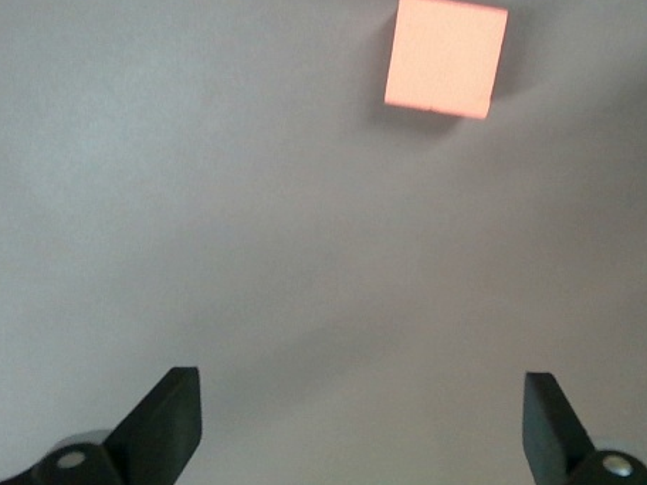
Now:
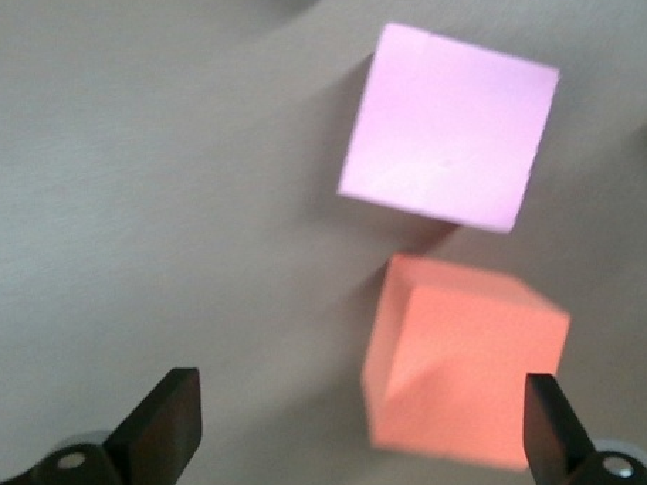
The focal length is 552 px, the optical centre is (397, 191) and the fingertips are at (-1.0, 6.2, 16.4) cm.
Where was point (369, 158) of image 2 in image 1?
out of view
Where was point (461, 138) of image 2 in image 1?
out of view
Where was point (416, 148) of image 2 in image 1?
out of view
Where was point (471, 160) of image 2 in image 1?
out of view
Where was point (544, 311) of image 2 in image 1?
[489, 12]
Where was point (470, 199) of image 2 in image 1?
out of view
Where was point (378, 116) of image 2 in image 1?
out of view
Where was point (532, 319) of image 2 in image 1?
[481, 17]
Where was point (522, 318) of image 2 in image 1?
[474, 16]
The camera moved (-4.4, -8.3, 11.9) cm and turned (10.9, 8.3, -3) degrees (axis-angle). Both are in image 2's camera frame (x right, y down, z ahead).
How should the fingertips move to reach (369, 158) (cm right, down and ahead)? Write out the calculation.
Same point in image 1: out of view, so can't triangulate
Depth by eye ≈ 18.8 cm
Right of the camera = (x - centre x) · depth / focal length = (369 - 397) · 18.8 / 552 = -1.0 cm
Down from the camera = (y - centre y) · depth / focal length = (158 - 191) · 18.8 / 552 = -1.1 cm
Offset = (right, down, depth) - fingertips = (-1.0, -1.1, 18.8) - (-1.0, 6.2, 16.4) = (0.0, -7.3, 2.4) cm
Between the fingers? no
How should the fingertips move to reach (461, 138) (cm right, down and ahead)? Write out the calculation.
Same point in image 1: out of view, so can't triangulate
Depth by eye ≈ 19.0 cm
Right of the camera = (x - centre x) · depth / focal length = (461 - 397) · 19.0 / 552 = 2.2 cm
Down from the camera = (y - centre y) · depth / focal length = (138 - 191) · 19.0 / 552 = -1.8 cm
Offset = (right, down, depth) - fingertips = (2.2, -1.8, 19.0) - (-1.0, 6.2, 16.4) = (3.2, -8.0, 2.6) cm
Between the fingers? no
